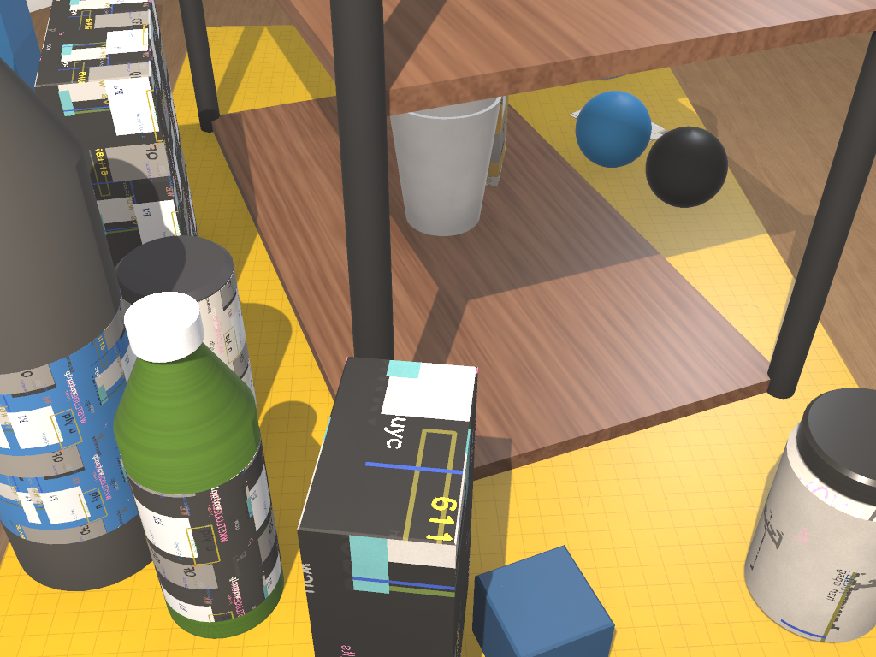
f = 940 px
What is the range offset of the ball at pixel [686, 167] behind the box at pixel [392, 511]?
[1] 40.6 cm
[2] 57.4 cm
[1] 40.6 cm
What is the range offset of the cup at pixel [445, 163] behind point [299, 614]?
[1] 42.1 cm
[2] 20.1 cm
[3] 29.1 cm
[2] 20.1 cm
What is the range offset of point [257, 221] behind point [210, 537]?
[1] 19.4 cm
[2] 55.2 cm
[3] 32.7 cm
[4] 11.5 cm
[3] 32.7 cm
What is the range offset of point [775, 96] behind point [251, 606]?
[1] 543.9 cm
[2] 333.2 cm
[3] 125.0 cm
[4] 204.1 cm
[4] 204.1 cm
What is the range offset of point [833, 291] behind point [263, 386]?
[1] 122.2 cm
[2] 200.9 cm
[1] 122.2 cm
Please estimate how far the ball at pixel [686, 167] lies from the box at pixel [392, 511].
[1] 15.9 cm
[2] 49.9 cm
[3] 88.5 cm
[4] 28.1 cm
[2] 49.9 cm
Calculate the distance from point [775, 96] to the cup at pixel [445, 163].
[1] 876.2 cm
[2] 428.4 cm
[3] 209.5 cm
[3] 209.5 cm
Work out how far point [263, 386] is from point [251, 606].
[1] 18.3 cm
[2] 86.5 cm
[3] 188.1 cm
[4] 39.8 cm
[1] 18.3 cm
